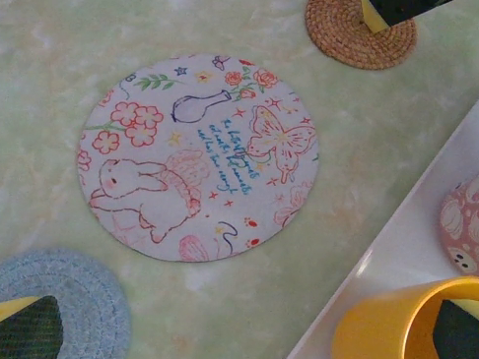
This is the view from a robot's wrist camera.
to get centred horizontally in the frame, the blue-grey woven coaster @ column 75, row 301 needs to go right.
The printed round coaster @ column 197, row 153, when compared with the blue-grey woven coaster @ column 75, row 301 in the photo, sits on the right.
The horizontal direction the yellow cup must move in the image to reach the printed round coaster @ column 197, row 153 is left.
